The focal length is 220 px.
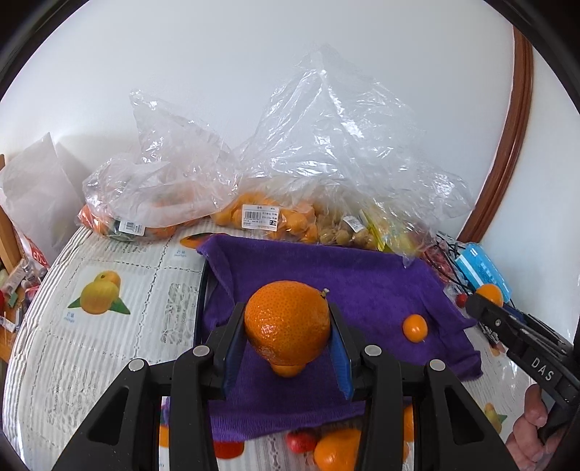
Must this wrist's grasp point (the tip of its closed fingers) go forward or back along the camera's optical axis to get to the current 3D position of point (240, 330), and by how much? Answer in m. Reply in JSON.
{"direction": "back", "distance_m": 0.040}

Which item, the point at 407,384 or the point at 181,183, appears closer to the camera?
the point at 407,384

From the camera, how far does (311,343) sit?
0.295ft

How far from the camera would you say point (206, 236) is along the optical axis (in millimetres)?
310

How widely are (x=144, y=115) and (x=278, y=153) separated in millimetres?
155

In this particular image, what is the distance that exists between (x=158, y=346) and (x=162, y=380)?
13.7 centimetres

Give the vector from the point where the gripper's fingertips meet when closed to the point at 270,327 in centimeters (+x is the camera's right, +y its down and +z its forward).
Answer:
(-0.6, -0.3, -4.0)

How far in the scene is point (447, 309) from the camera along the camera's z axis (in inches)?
10.01

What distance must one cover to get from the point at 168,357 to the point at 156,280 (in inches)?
3.85

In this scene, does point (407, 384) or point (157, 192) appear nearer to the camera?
point (407, 384)

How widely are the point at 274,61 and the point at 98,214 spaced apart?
35.8 centimetres

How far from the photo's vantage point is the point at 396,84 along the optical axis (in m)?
0.303

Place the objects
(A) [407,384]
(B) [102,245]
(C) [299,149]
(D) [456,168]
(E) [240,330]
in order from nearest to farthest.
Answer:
(A) [407,384], (E) [240,330], (C) [299,149], (B) [102,245], (D) [456,168]

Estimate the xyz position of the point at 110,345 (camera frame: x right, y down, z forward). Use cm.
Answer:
(-16.9, 9.1, 15.0)

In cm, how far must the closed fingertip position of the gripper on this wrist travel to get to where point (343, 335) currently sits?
5.2

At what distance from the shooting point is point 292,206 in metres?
0.317

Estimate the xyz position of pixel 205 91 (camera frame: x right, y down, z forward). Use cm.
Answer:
(-13.8, -27.3, 28.9)

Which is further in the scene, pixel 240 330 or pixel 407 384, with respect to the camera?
pixel 240 330

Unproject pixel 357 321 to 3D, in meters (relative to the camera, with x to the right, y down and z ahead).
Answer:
(0.085, 0.083, 0.247)

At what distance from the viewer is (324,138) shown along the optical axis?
166mm

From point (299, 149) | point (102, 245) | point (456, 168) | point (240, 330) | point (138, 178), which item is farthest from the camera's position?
point (456, 168)

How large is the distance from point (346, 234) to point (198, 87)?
1.183 feet

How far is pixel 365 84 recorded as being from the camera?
0.259 meters

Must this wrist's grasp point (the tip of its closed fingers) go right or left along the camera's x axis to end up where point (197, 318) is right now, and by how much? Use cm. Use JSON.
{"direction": "left", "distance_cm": 7.4}

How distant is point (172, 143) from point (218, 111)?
187mm

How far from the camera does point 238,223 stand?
12.98 inches

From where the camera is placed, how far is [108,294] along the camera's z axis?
19.0cm
